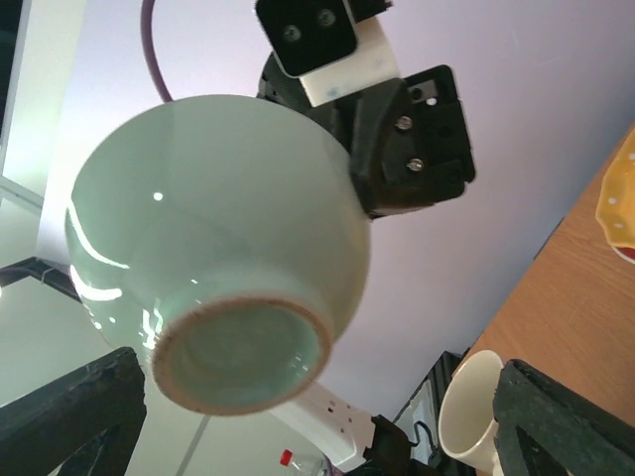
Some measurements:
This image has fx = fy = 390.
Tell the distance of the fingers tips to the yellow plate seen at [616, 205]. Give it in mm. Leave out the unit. 417
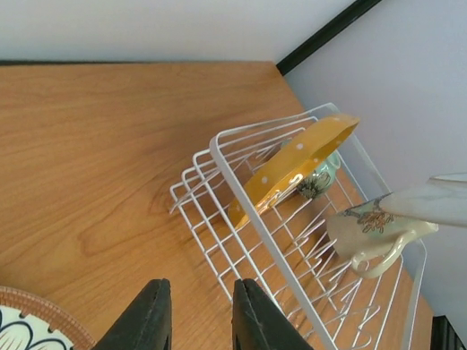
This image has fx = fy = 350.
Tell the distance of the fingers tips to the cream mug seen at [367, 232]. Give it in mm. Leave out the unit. 436
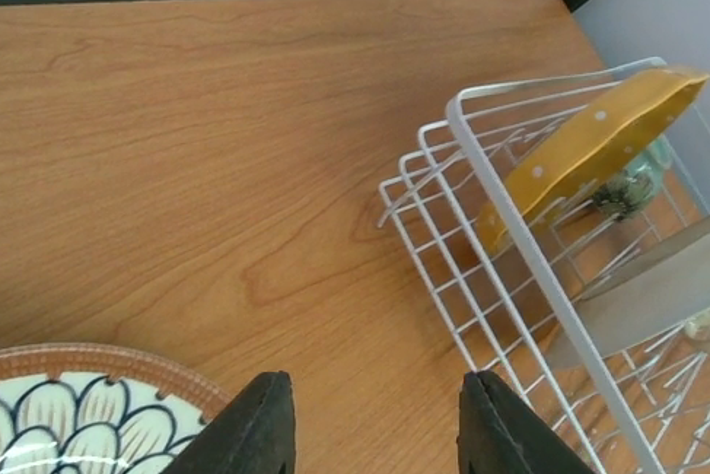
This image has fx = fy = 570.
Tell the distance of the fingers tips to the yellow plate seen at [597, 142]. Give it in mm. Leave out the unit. 271
